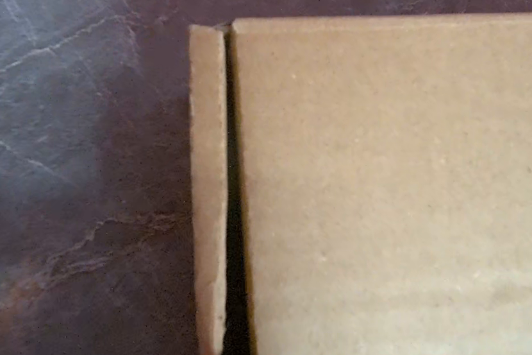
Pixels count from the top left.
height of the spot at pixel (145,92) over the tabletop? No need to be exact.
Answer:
Its height is 0.00 m.
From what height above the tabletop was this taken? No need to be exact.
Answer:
The camera is at 0.13 m.
